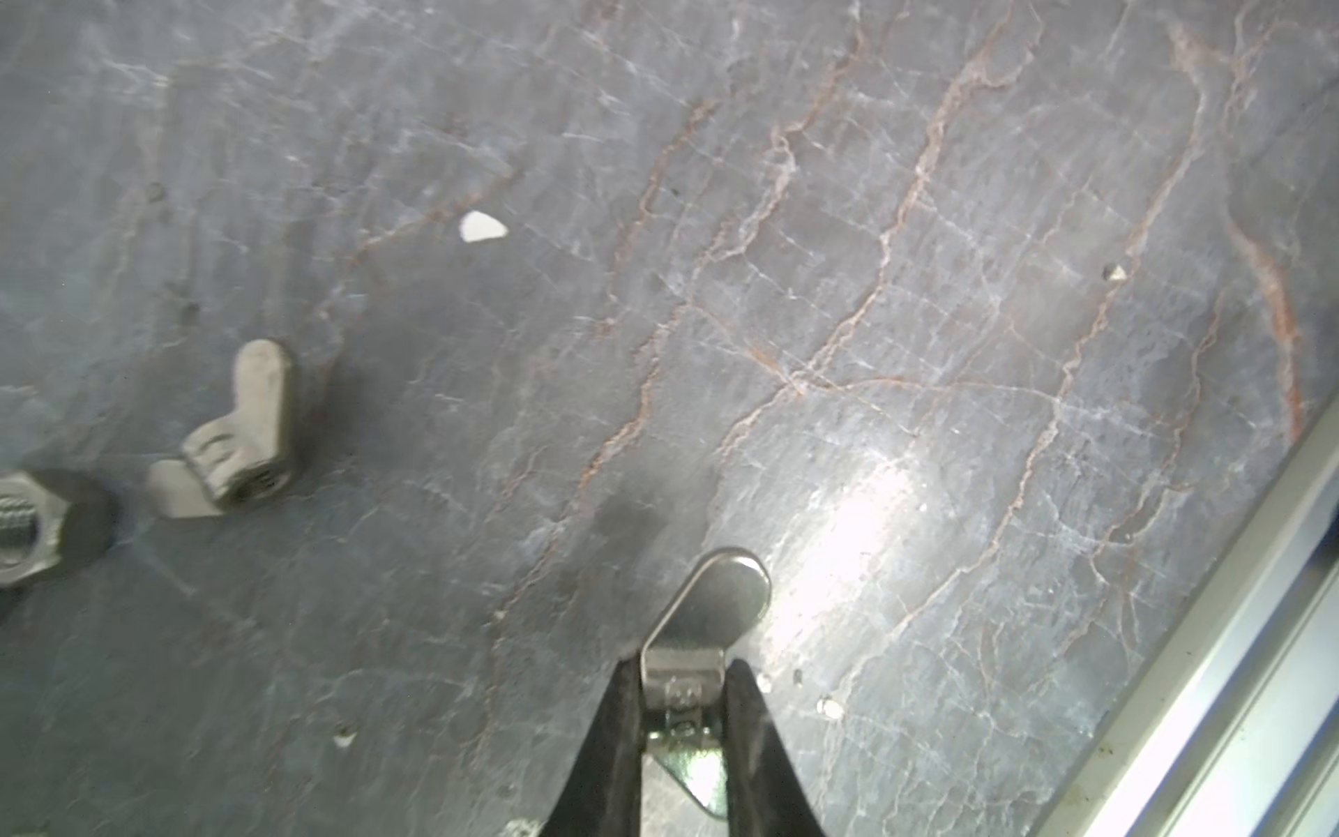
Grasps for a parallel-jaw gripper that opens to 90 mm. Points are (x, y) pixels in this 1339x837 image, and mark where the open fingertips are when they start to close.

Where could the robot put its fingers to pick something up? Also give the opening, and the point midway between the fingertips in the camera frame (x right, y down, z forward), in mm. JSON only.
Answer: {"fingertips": [[209, 395], [350, 465]], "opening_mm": 41, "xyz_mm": [-109, 4, 125]}

